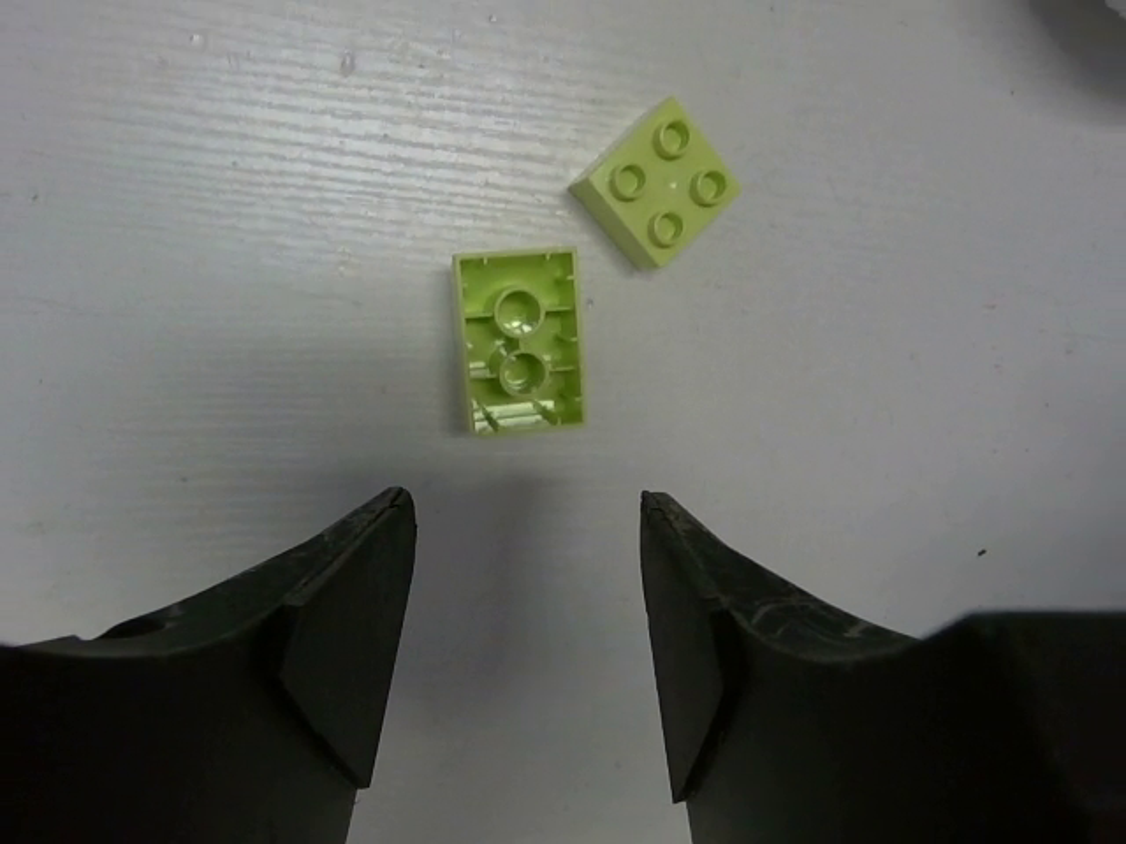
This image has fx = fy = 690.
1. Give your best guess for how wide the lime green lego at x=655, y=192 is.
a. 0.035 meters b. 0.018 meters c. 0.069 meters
a
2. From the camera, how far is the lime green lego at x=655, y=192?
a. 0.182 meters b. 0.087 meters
a
